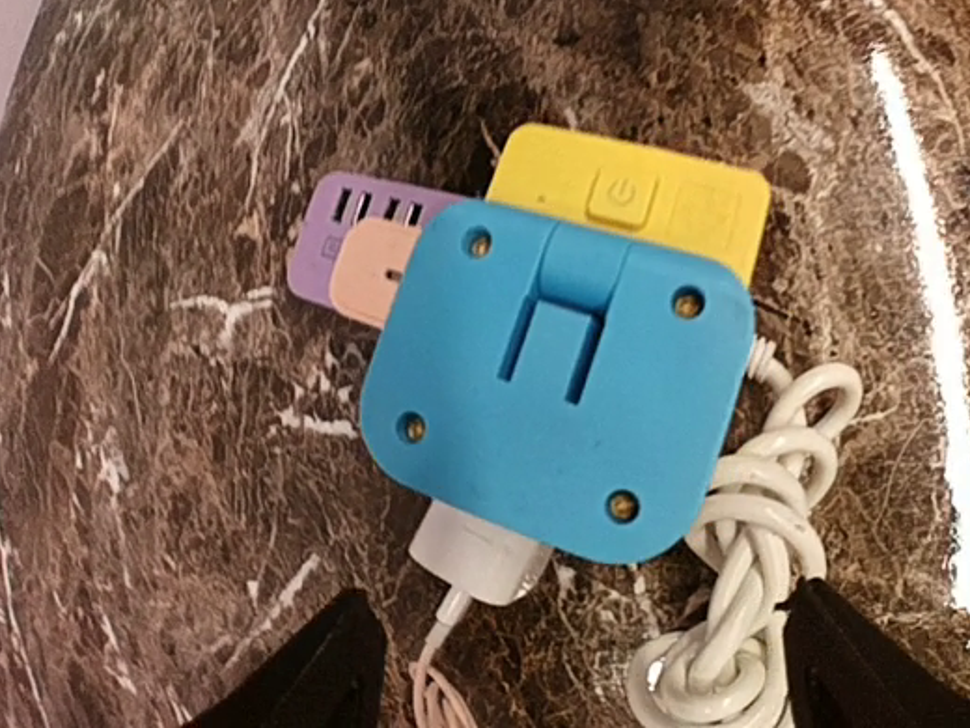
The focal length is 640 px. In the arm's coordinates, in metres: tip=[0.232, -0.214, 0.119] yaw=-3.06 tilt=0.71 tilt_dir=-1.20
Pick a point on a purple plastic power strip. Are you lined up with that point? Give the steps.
Purple plastic power strip: at (344, 200)
Where the gripper would land if lowered straight down: (663, 531)
Offset right in the picture ≈ -0.107 m
Offset up in the picture ≈ 0.114 m
Picture right, in the arm's axes = (cos(yaw), sin(yaw)) = (cos(-3.06), sin(-3.06)) = (-0.997, -0.082)
Picture up, in the arm's axes = (-sin(yaw), cos(yaw)) = (0.082, -0.997)
Move = offset right * picture right + offset up * picture up = -0.107 * (-0.997, -0.082) + 0.114 * (0.082, -0.997) = (0.116, -0.105) m
New position = tip + move = (0.232, -0.214) + (0.116, -0.105) = (0.348, -0.319) m
Length of the move = sqrt(0.116^2 + (-0.105)^2) = 0.156 m
Lined up (within 0.02 m)? 0.156 >= 0.02, so no
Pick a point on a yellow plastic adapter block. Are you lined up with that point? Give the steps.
Yellow plastic adapter block: at (687, 204)
Where the gripper would land if lowered straight down: (663, 531)
Offset right in the picture ≈ 0.017 m
Offset up in the picture ≈ 0.076 m
Picture right, in the arm's axes = (cos(yaw), sin(yaw)) = (cos(-3.06), sin(-3.06)) = (-0.997, -0.082)
Picture up, in the arm's axes = (-sin(yaw), cos(yaw)) = (0.082, -0.997)
Move = offset right * picture right + offset up * picture up = 0.017 * (-0.997, -0.082) + 0.076 * (0.082, -0.997) = (-0.011, -0.077) m
New position = tip + move = (0.232, -0.214) + (-0.011, -0.077) = (0.221, -0.291) m
Length of the move = sqrt((-0.011)^2 + (-0.077)^2) = 0.078 m
Lined up (within 0.02 m)? 0.078 >= 0.02, so no
